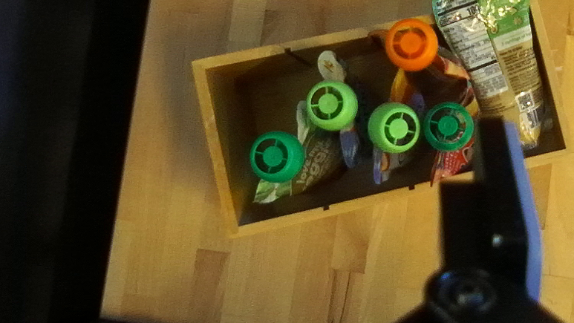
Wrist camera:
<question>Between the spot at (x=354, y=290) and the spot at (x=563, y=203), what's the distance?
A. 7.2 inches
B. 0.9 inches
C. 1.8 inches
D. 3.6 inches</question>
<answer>A. 7.2 inches</answer>
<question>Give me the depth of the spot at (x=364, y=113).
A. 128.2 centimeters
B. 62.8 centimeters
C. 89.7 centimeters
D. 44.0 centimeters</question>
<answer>B. 62.8 centimeters</answer>
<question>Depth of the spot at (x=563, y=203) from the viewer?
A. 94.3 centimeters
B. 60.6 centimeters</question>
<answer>B. 60.6 centimeters</answer>
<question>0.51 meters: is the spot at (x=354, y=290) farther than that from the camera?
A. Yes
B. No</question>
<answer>A. Yes</answer>
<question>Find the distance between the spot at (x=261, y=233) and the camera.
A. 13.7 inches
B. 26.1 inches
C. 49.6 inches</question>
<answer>B. 26.1 inches</answer>
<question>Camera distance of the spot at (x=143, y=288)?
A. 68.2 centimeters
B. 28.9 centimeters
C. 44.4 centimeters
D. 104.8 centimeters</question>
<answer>A. 68.2 centimeters</answer>
